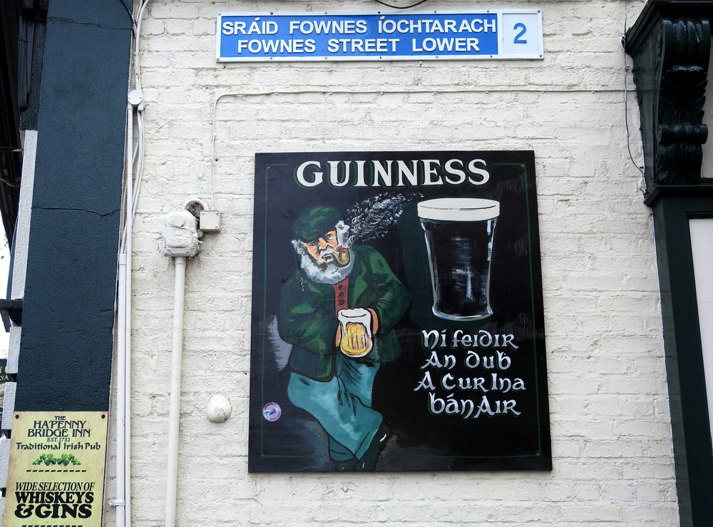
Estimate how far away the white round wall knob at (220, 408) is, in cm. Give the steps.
Endpoints: (218, 394), (218, 422)
Actual size ~ 14.0 cm
Apparent size = 422 - 394 = 28 px
Focal length ~ 620 px
Depth = focal length * actual size / apparent size = 620 * 14.0 / 28 = 310.0 cm
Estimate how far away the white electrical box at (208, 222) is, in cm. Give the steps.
Endpoints: (210, 209), (210, 231)
Actual size ~ 11.6 cm
Apparent size = 231 - 209 = 22 px
Depth = focal length * actual size / apparent size = 620 * 11.6 / 22 = 326.9 cm
